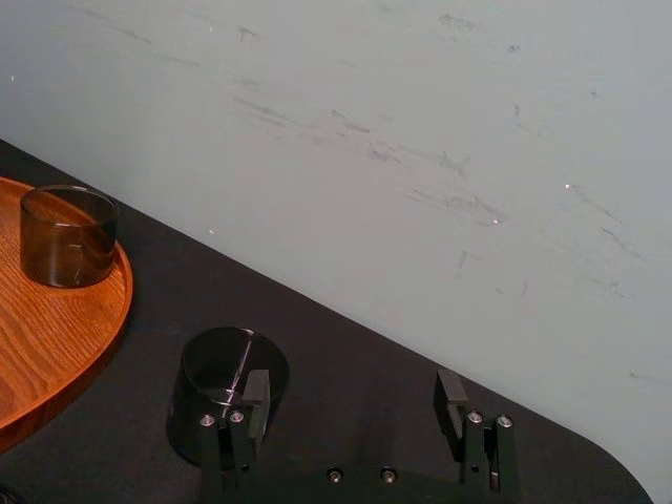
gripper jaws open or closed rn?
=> open, jaws spread apart
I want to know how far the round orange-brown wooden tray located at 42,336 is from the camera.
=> Approx. 280 millimeters.
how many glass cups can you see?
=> There are two glass cups.
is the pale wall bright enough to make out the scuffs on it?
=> Yes, the wall is lit well enough that the grey scuff marks show clearly.
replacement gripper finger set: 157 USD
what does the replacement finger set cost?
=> 157 USD
